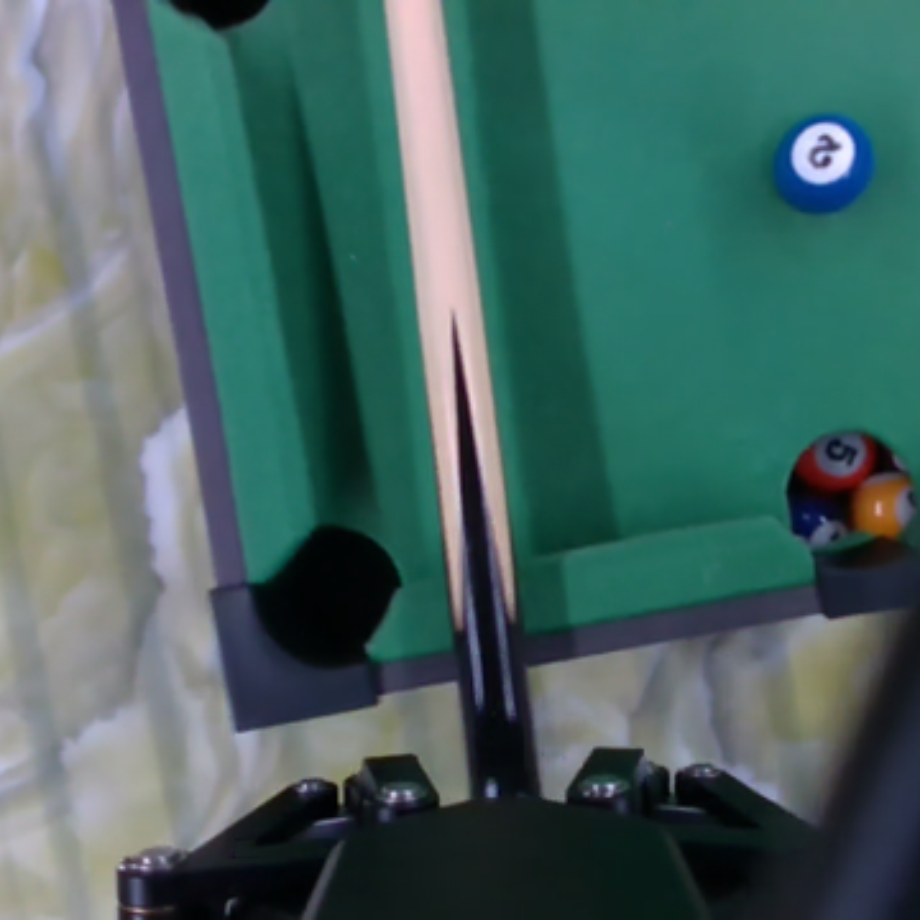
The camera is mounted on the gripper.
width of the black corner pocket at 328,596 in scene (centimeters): 3.8
